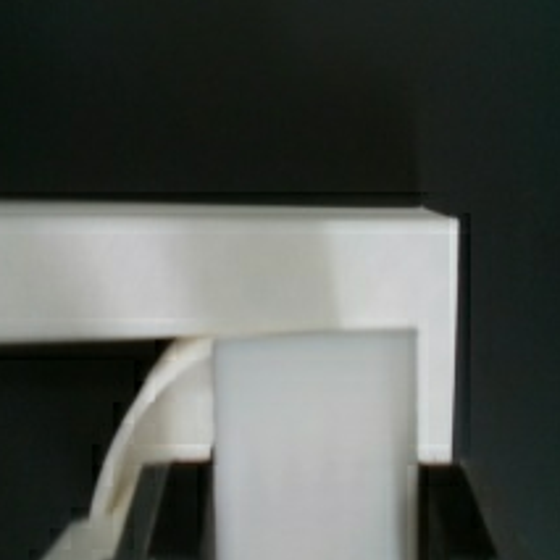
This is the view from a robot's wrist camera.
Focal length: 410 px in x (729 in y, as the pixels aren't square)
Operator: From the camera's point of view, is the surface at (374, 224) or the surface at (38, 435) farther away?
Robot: The surface at (38, 435), it's more distant.
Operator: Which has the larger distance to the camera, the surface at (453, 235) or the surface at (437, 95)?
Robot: It would be the surface at (437, 95).
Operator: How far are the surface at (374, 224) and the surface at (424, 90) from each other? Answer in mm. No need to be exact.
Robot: It's about 49 mm.
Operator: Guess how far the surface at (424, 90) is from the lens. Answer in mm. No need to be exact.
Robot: I'd say 160 mm.
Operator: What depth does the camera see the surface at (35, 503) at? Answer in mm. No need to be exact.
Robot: I'd say 160 mm.
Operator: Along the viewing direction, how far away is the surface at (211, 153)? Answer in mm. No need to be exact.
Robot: Looks like 154 mm.
